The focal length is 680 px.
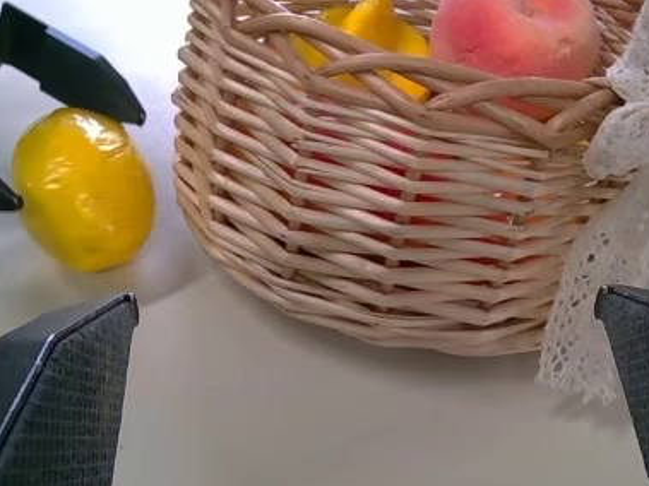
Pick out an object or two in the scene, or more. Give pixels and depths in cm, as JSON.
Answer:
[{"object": "peach", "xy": [514, 19], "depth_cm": 26.5}, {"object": "wicker basket", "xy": [403, 201], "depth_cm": 19.9}, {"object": "lemon", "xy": [84, 187], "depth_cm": 24.5}]

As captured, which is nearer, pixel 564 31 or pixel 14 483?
pixel 14 483

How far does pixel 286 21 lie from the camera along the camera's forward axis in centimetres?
19.2

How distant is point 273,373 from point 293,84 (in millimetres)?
95

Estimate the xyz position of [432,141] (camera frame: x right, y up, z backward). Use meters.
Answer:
(0.030, 0.028, -0.188)

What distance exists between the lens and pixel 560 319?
0.725ft

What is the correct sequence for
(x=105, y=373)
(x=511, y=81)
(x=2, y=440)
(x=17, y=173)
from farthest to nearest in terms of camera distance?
(x=17, y=173) > (x=511, y=81) > (x=105, y=373) > (x=2, y=440)

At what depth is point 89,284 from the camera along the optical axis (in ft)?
0.838

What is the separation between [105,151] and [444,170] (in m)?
0.132

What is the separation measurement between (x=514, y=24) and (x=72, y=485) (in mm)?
243

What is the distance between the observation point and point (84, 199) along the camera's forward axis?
9.61 inches

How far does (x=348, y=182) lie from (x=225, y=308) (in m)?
0.077

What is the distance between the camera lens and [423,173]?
19.6 cm

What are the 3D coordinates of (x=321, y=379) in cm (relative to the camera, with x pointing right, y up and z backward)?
(-0.1, -4.6, -22.7)

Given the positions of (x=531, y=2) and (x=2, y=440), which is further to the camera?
(x=531, y=2)

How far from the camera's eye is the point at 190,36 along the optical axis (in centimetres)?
23.9

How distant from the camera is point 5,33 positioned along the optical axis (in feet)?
0.903

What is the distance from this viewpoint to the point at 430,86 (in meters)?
0.184
